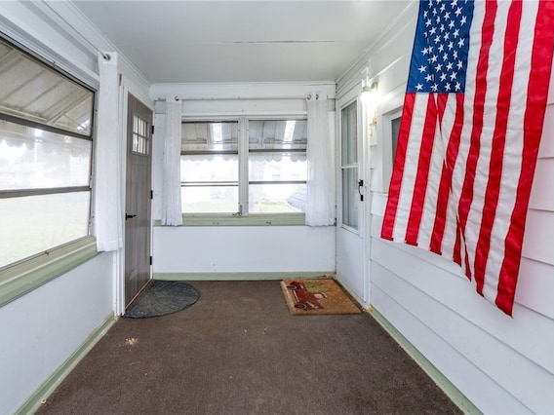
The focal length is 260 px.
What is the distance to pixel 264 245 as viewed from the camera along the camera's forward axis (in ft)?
11.7

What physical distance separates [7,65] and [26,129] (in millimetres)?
350

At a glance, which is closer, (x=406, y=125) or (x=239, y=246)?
(x=406, y=125)

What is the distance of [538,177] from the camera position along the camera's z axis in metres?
1.11

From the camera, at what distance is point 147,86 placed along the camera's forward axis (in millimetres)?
3411

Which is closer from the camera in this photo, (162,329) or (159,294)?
(162,329)

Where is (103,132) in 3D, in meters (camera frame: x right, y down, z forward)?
(-1.45, -0.63, 2.18)

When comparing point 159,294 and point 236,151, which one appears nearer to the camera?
point 159,294

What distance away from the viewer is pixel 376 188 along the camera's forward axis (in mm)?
2448

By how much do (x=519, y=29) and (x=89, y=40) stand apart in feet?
9.55

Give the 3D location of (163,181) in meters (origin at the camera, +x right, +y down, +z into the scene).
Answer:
(-1.48, -0.34, 3.38)

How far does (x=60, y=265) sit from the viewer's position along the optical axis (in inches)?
71.3

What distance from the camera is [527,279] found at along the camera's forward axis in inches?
45.3

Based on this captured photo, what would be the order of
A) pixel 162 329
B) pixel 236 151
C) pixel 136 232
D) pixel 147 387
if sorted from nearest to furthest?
pixel 147 387
pixel 162 329
pixel 136 232
pixel 236 151

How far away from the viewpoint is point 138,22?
7.16ft

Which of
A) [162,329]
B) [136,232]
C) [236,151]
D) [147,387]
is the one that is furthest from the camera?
[236,151]

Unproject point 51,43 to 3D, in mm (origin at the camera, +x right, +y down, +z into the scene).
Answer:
(-1488, -1084, 1719)

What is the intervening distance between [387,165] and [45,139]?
2668 mm

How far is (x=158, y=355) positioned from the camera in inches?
78.5

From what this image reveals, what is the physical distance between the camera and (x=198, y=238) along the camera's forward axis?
3.53 metres

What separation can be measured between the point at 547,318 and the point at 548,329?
0.05 metres

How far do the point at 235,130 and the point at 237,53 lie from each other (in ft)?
3.57

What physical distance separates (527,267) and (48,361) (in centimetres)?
276
